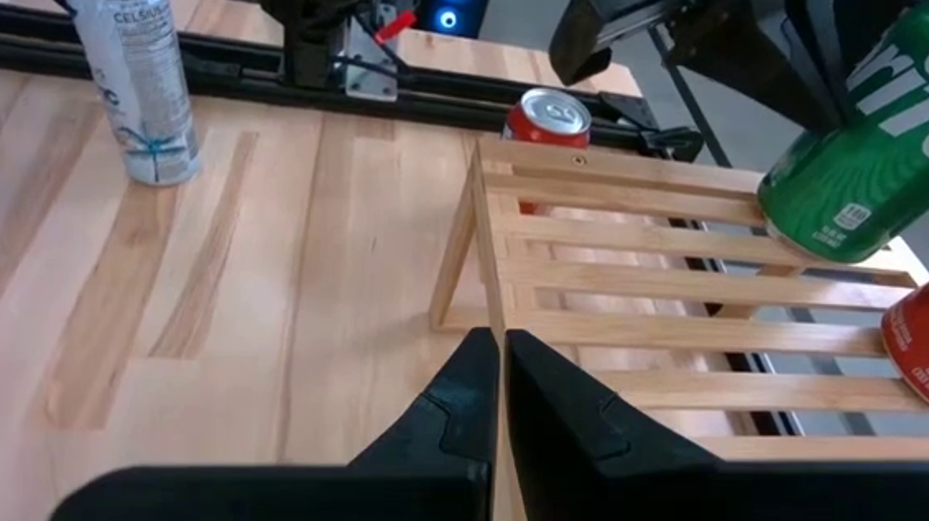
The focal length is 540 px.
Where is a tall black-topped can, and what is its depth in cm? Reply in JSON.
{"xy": [119, 0], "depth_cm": 31.9}
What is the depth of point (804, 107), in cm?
23.5
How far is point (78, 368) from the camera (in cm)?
32.9
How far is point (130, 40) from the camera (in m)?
0.34
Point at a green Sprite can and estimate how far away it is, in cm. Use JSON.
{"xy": [855, 179], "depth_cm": 23.6}
